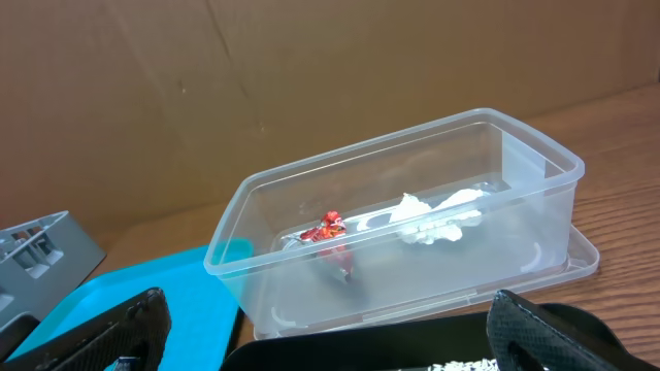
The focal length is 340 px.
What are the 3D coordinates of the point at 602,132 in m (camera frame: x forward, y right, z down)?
(0.463, 0.385, -0.072)

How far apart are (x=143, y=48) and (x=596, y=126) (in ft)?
2.325

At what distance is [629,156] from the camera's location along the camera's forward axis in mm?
399

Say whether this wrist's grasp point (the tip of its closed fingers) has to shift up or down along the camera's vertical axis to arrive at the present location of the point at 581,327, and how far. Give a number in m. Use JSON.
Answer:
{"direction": "down", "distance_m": 0.059}

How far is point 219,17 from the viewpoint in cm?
51.9

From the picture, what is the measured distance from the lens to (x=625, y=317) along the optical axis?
0.242m

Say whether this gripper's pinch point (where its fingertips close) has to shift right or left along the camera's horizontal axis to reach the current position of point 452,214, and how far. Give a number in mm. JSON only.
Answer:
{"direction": "right", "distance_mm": 94}

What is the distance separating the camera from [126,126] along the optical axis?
609 millimetres

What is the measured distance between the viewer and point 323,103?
0.579 m

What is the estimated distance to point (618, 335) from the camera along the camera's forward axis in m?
0.233

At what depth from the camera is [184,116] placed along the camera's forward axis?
59.7cm

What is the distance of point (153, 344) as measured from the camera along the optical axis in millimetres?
87

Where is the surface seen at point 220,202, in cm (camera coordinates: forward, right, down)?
(67.3, -21.5, 3.7)

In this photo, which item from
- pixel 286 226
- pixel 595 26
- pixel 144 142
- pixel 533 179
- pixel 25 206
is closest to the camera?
pixel 533 179

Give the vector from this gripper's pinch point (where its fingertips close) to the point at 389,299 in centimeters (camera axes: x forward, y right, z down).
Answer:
(20.8, 5.7, 7.0)

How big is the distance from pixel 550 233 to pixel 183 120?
0.572m

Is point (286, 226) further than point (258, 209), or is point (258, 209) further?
point (286, 226)

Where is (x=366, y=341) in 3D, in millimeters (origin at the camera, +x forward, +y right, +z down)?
(254, 30, 120)

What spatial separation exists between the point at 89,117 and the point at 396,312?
2.057ft

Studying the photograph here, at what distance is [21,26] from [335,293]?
2.147ft

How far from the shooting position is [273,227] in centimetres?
45.7

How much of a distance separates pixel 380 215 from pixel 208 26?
1.304 ft

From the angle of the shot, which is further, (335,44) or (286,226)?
(335,44)

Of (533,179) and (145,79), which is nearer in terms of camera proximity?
(533,179)

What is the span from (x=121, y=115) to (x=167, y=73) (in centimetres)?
12.6

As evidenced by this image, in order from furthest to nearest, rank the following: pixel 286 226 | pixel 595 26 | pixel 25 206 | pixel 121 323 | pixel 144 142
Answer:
pixel 25 206 → pixel 144 142 → pixel 595 26 → pixel 286 226 → pixel 121 323

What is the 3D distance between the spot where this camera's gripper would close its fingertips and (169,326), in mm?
47
